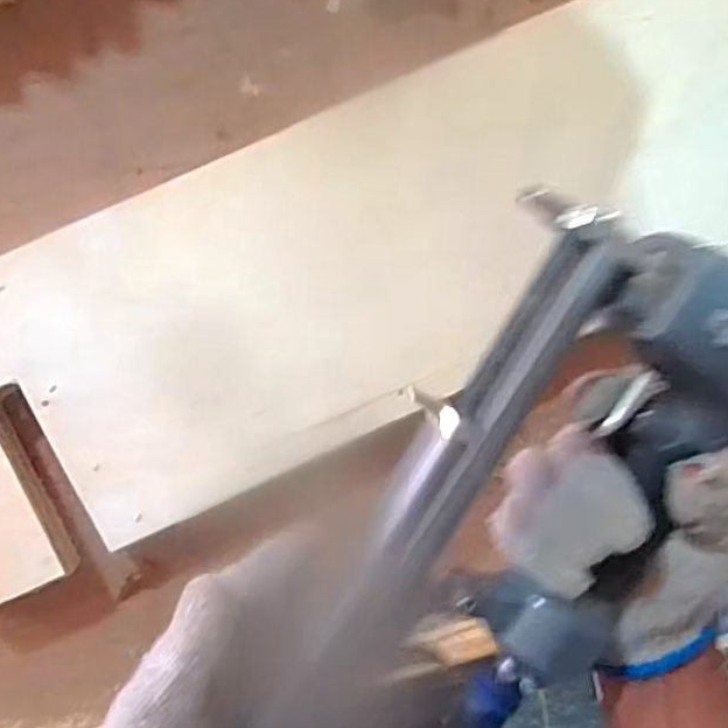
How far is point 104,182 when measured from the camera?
1.613ft

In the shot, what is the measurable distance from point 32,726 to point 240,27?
1.679 ft

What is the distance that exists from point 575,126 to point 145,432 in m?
0.34

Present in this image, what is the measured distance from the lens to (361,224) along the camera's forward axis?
0.48 m

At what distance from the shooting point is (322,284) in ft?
1.57

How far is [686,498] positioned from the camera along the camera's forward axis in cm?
29.5

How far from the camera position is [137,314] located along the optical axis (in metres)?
0.47

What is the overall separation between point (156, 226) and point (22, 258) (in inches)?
3.37

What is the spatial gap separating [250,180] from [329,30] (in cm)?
11.6

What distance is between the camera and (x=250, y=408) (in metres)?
0.47

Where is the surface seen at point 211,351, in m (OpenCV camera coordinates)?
(-0.102, -0.003, 0.472)

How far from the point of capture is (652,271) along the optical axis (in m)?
0.28

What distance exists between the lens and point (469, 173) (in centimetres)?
48.0

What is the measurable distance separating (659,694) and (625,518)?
0.396ft

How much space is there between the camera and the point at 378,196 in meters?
0.48

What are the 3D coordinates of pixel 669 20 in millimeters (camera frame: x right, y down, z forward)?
(198, -218, 503)

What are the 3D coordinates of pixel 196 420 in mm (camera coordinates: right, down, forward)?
(-112, 42, 469)
